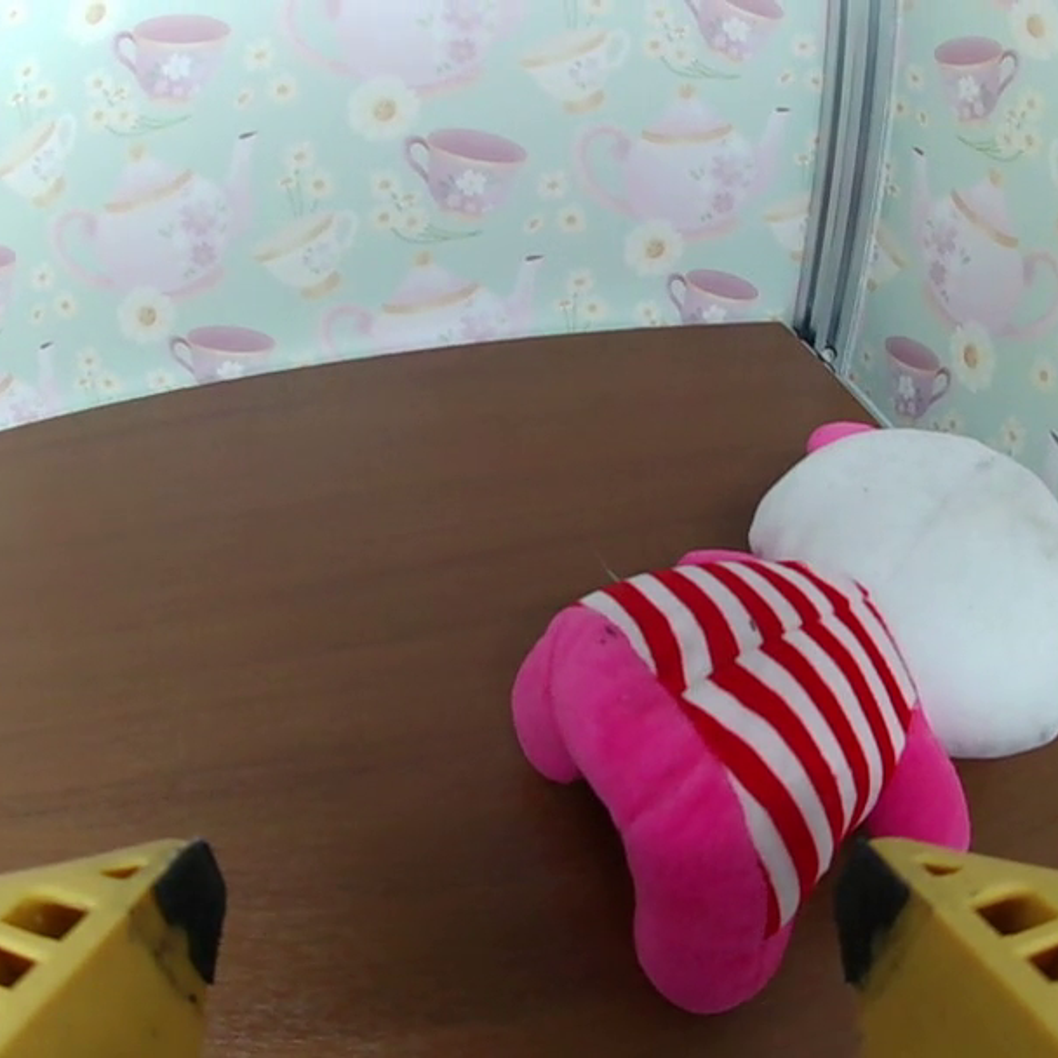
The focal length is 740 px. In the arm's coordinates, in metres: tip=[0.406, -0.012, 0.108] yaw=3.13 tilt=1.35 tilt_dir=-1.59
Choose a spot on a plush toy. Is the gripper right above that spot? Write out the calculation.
Plush toy: at (782, 698)
Where the gripper would land: (542, 1026)
Gap right in the image ≈ 0.048 m
Gap up in the image ≈ 0.053 m
Image right, in the arm's axes = (cos(yaw), sin(yaw)) = (cos(3.13), sin(3.13)) = (-1.000, 0.012)
Image up, in the arm's axes = (-sin(yaw), cos(yaw)) = (-0.012, -1.000)
Move = gap right × image right + gap up × image up = 0.048 × (-1.000, 0.012) + 0.053 × (-0.012, -1.000) = (-0.049, -0.052) m
Goal = tip + move = (0.406, -0.012) + (-0.049, -0.052) = (0.357, -0.064) m
Length of the move = √((-0.049)² + (-0.052)²) = 0.071 m
Lined up (within 0.02 m)? 0.071 ≥ 0.02, so no
